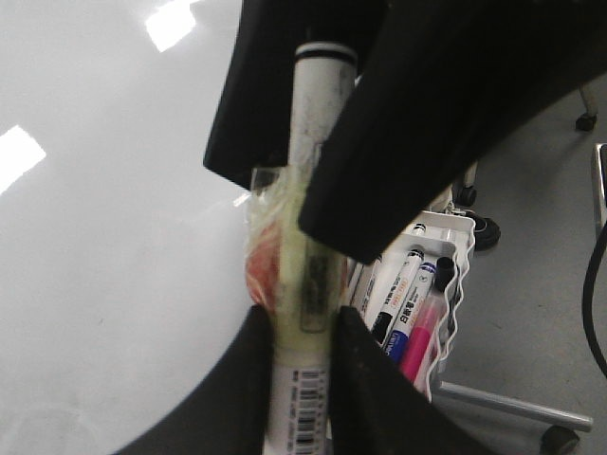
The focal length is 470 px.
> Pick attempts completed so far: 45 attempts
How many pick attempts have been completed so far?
45 attempts
> Which is the more faraway one, the spot at pixel (168, 275) or the spot at pixel (386, 27)? Answer in a sentence.
The spot at pixel (168, 275) is the farther one.
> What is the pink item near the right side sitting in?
A white tray
> Find the distance between the spot at pixel (177, 94) and the camera. Measure in inches. Roughly is fine. Tell me briefly.
Maybe 10 inches.
> closer to camera: the white marker @ (302, 284) or the metal stand leg @ (512, 403)? Tell me briefly.
The white marker, I think.
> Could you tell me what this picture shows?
Black gripper fingers hold a whitish, marker-like object above a glossy white surface, with a white tray of markers and a grey floor behind it.
> In terms of distance to the camera, which is greater: the spot at pixel (263, 233) or the spot at pixel (395, 42)? Tell me briefly.
the spot at pixel (263, 233)
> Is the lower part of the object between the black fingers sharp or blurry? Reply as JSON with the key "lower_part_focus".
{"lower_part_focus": "blurry"}
